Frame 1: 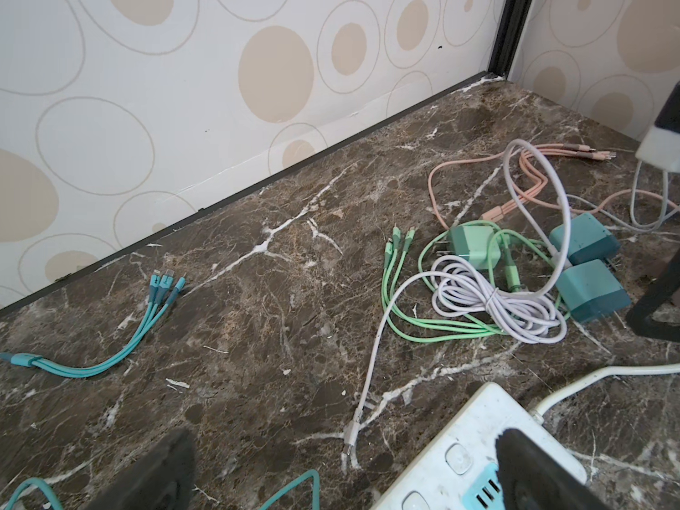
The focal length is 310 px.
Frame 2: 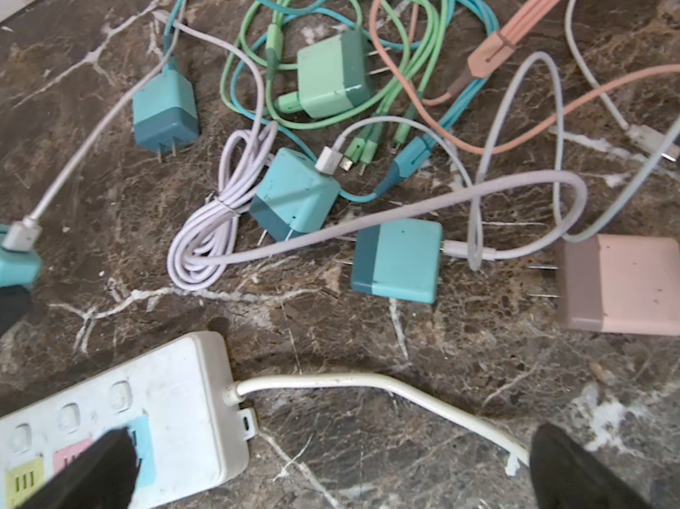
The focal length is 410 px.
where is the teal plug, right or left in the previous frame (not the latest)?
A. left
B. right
B.
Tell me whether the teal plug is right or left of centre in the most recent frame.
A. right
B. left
B.
